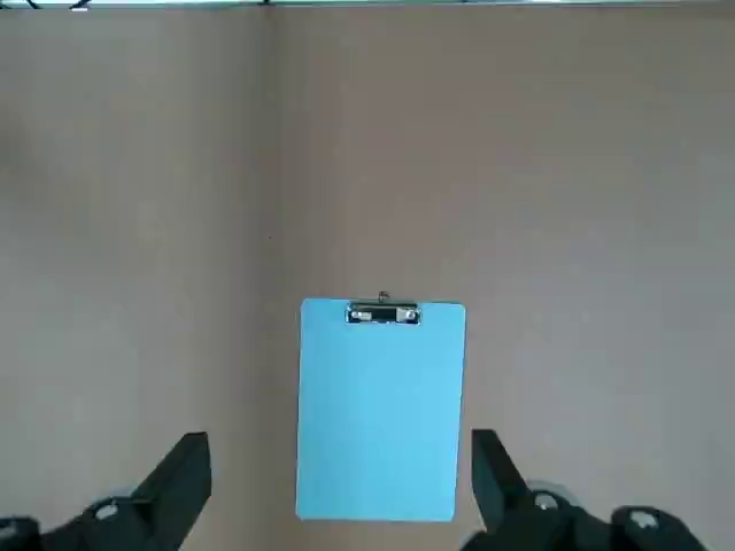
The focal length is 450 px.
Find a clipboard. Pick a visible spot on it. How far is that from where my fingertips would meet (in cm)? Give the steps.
Where the fingertips would meet: at (344, 433), depth: about 15.6 cm
Clipboard: at (381, 366), depth: about 60.7 cm
Forward = object depth - fingertip depth = 60.7 - 15.6 = 45.1 cm
Right of the fingertips: about 2.6 cm
Down from the fingertips: about 6.7 cm
Straight-line distance = sqrt(forward^2 + right^2 + down^2) = sqrt(45.1^2 + 2.6^2 + 6.7^2) = 45.7 cm
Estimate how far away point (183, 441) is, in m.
0.13
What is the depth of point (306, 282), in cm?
59.6
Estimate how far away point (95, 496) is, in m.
0.60
